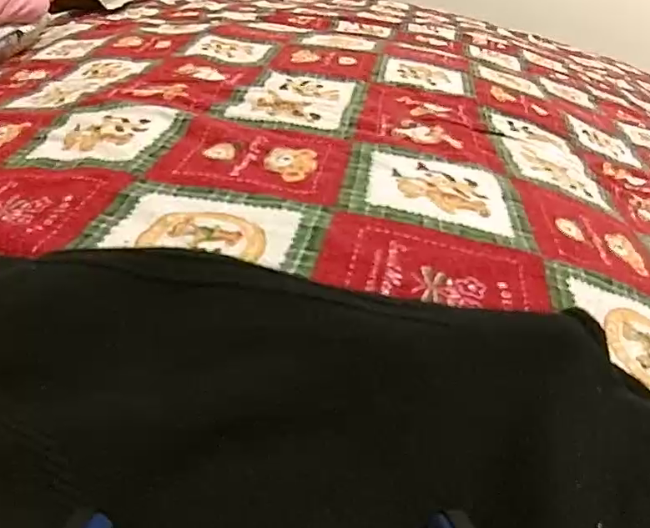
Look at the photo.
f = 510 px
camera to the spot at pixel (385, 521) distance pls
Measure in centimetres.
10.2

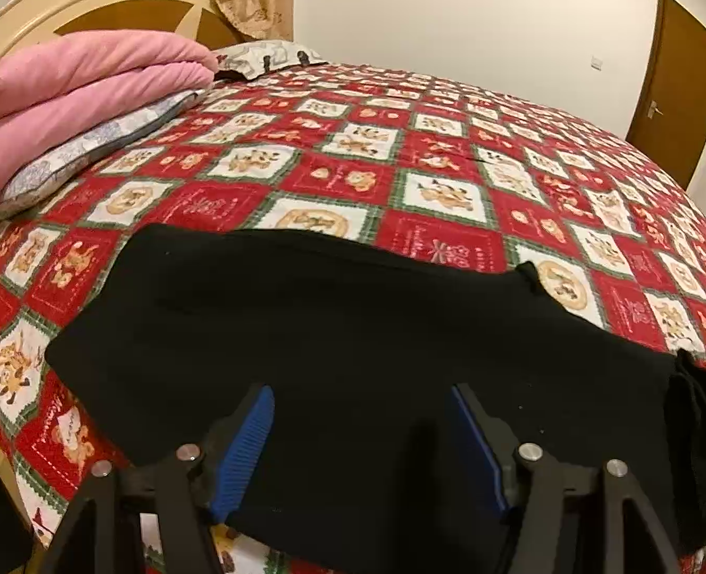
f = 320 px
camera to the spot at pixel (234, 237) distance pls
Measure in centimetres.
17.4

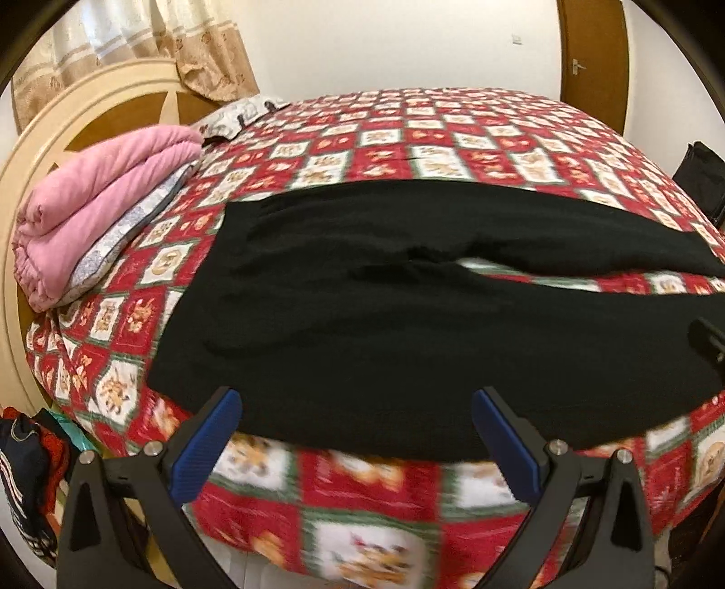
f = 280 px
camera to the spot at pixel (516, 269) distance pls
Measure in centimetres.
22.3

